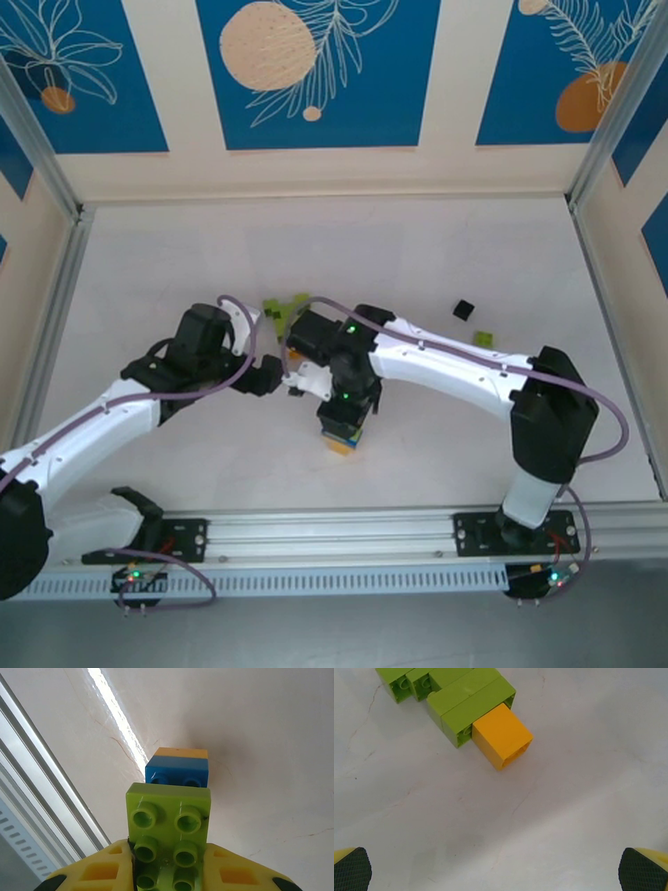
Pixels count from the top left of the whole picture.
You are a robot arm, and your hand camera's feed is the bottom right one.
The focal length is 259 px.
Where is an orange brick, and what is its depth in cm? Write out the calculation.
Position in the image: (502, 734)
Opposite edges: (481, 751), (520, 720)
Size in pixels = √((520 - 481)² + (751 - 720)²) = 50 px
Physical size ≈ 4.2 cm
Depth = focal length × physical size / size in pixels = 259 × 4.2 / 50 = 21.8 cm
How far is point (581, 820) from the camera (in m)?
0.22
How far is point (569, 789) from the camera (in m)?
0.23
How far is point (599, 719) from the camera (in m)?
0.25
